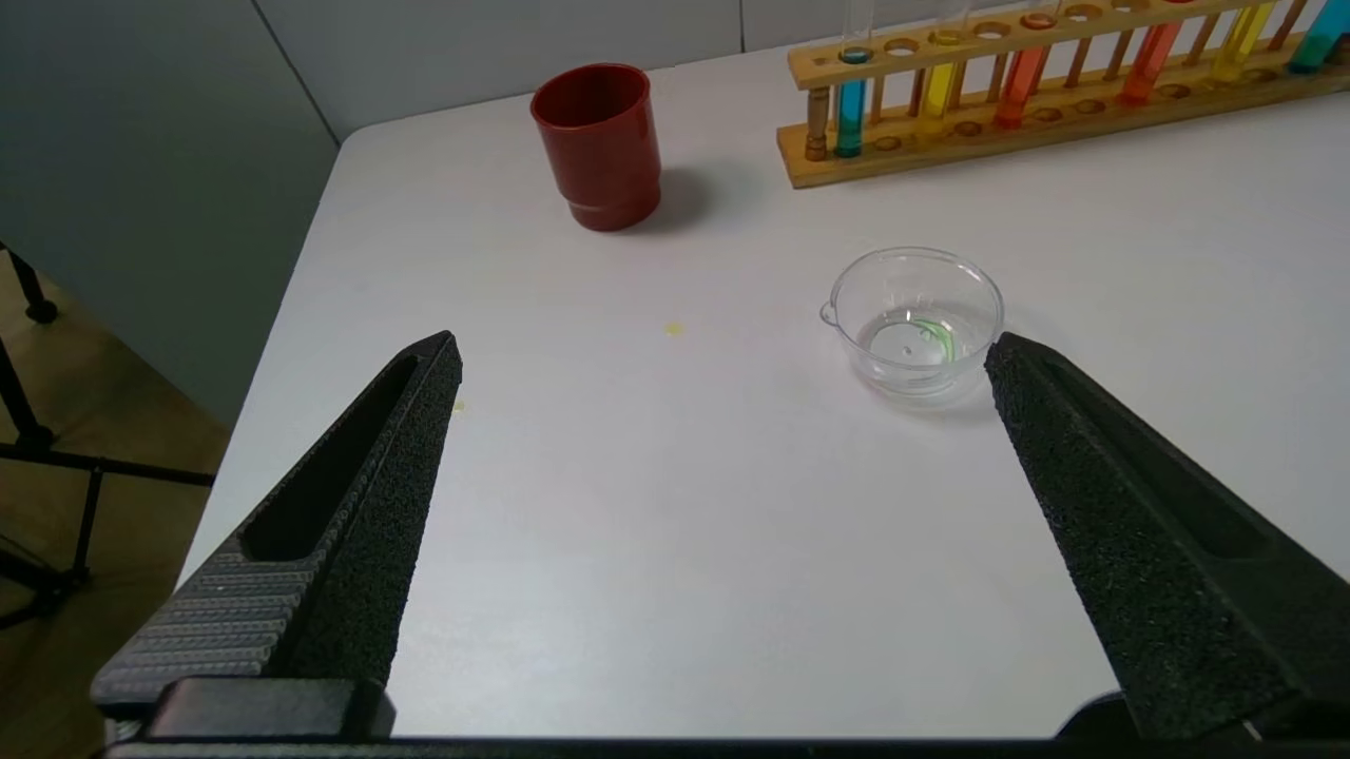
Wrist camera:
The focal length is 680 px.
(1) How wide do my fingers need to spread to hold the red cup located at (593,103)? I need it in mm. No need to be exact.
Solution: Just about 73 mm.
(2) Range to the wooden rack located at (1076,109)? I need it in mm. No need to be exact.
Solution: Somewhere near 495 mm.
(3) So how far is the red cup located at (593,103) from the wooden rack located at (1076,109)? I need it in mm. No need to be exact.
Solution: Looks like 354 mm.
